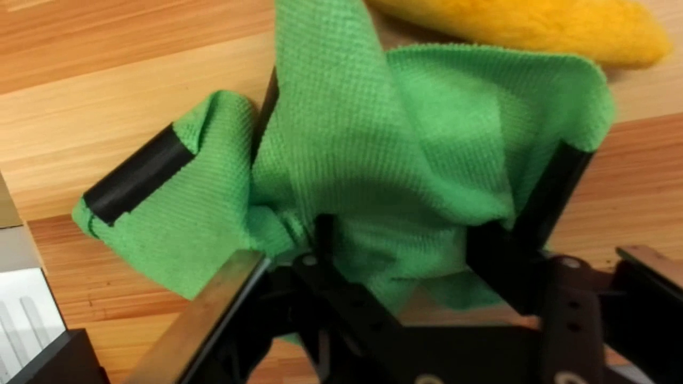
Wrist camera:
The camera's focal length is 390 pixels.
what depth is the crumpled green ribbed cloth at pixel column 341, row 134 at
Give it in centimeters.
Approximately 12.7 cm
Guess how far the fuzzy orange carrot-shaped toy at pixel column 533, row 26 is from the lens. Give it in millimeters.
Approximately 131 mm
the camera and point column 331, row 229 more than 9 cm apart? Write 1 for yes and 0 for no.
1
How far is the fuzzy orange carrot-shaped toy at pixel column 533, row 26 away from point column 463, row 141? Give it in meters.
Approximately 0.044 m
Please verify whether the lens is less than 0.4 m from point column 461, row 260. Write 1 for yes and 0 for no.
1
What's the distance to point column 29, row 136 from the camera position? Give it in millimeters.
Approximately 186 mm
